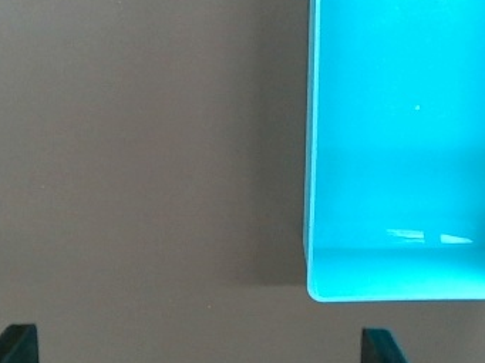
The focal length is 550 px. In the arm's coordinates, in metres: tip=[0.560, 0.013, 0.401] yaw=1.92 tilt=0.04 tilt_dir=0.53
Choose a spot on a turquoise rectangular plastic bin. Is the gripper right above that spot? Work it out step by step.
Turquoise rectangular plastic bin: pixel (313, 111)
Going straight down, the gripper lands at: (223, 138)
Error right in the picture ≈ 0.077 m
Error up in the picture ≈ 0.036 m
Picture right, in the arm's axes = (cos(yaw), sin(yaw)) = (cos(1.92), sin(1.92)) = (-0.342, 0.940)
Picture up, in the arm's axes = (-sin(yaw), cos(yaw)) = (-0.940, -0.342)
Move = error right * picture right + error up * picture up = 0.077 * (-0.342, 0.940) + 0.036 * (-0.940, -0.342) = (-0.060, 0.060) m
Target = tip + move = (0.560, 0.013) + (-0.060, 0.060) = (0.500, 0.073) m
Length of the move = sqrt((-0.060)^2 + 0.060^2) = 0.085 m
Lined up (within 0.02 m)? 0.085 >= 0.02, so no
